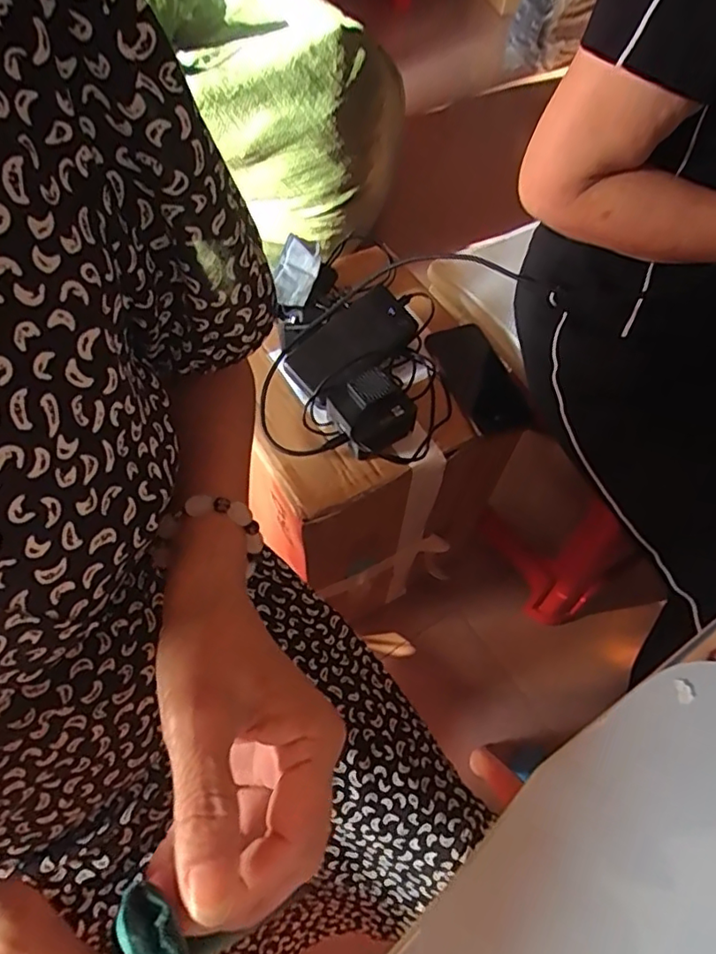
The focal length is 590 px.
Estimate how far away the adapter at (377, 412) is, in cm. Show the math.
Endpoints: (338, 386), (388, 452)
Actual size ≈ 9.0 cm
Size in the image = √((388 - 338)² + (452 - 386)²) = 83 px
Distance = focal length × actual size / size in the image = 590 × 9.0 / 83 = 64.0 cm
